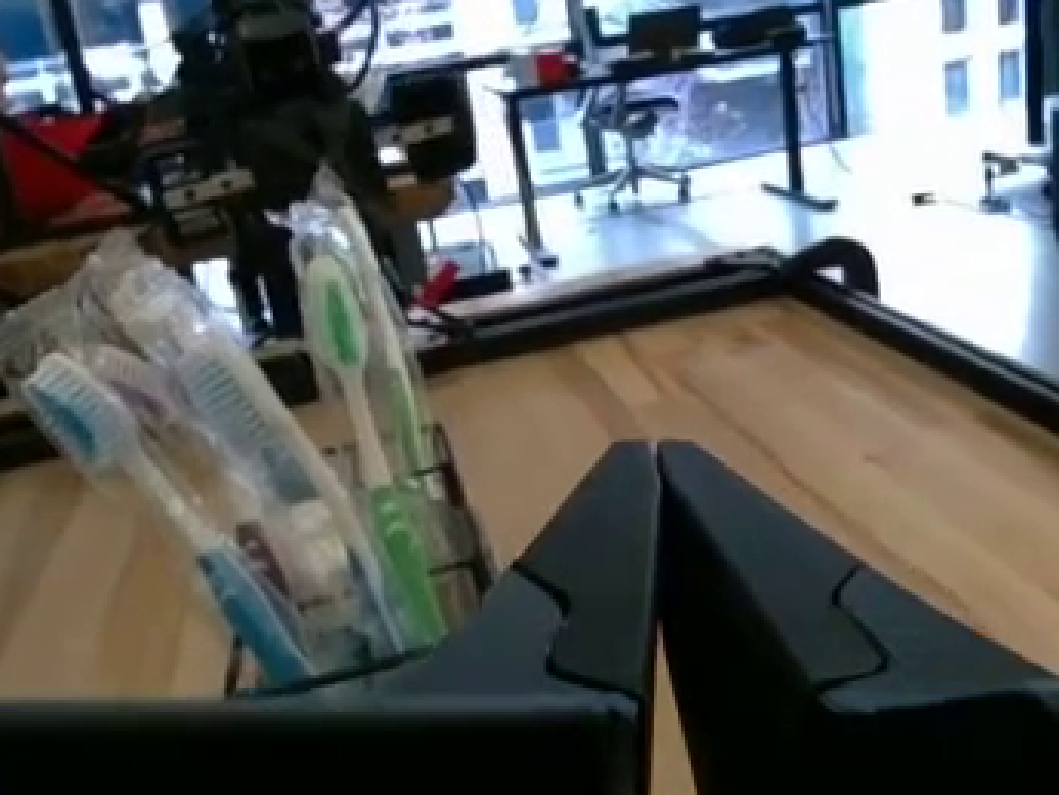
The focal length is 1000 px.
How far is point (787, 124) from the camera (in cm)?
455.8
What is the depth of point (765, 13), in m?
4.46
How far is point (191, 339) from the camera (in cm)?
24.4
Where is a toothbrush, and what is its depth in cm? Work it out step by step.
Pixel: (78, 409)
Edges: (39, 366), (313, 669)
Apparent size = √((313 − 39)² + (669 − 366)²) = 409 px
Actual size ≈ 10.4 cm
Depth = focal length × actual size / apparent size = 1000 × 10.4 / 409 = 25.4 cm
